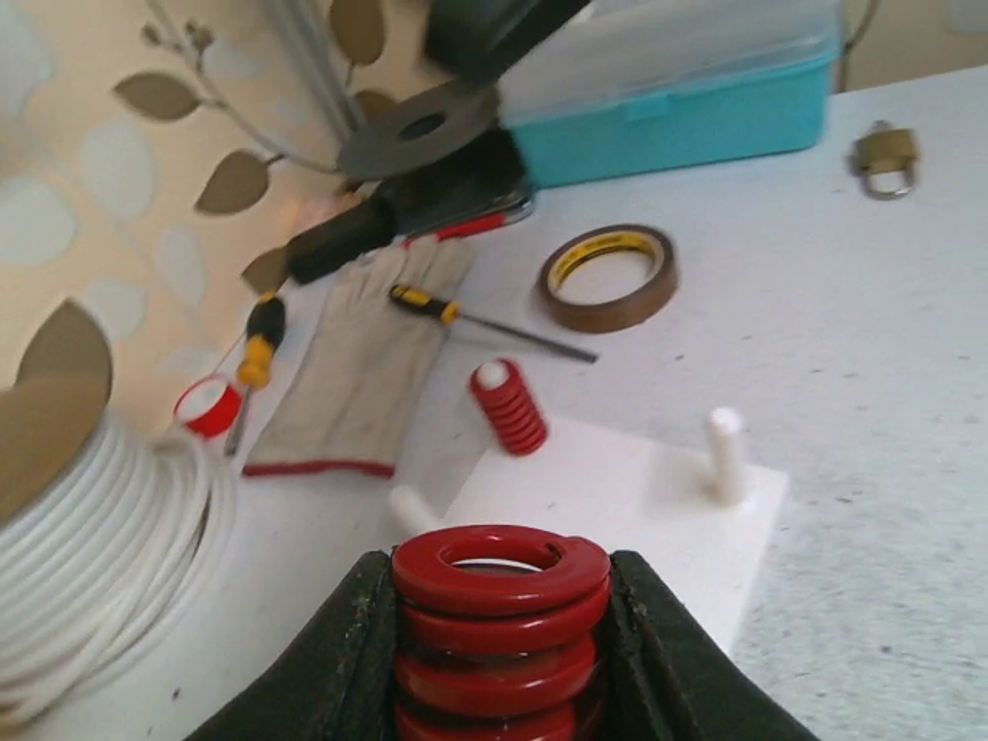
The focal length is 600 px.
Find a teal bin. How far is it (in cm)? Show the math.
Position in the image: (757, 107)
Edges: (524, 155), (831, 77)
Span in pixels = sqrt((831 - 524)**2 + (155 - 77)**2) = 317 px
Actual span ~ 24.3 cm
Distance = focal length * actual span / span in pixels = 600 * 24.3 / 317 = 46.0 cm
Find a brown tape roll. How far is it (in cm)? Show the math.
Position in the image: (615, 315)
Edges: (544, 298), (675, 260)
Span in pixels = sqrt((675 - 544)**2 + (298 - 260)**2) = 136 px
Actual span ~ 9.3 cm
Distance = focal length * actual span / span in pixels = 600 * 9.3 / 136 = 41.0 cm
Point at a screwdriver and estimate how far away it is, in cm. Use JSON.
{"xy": [420, 301], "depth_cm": 45.4}
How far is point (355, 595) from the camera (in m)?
0.07
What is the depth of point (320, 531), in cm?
37.5
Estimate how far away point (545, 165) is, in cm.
54.0
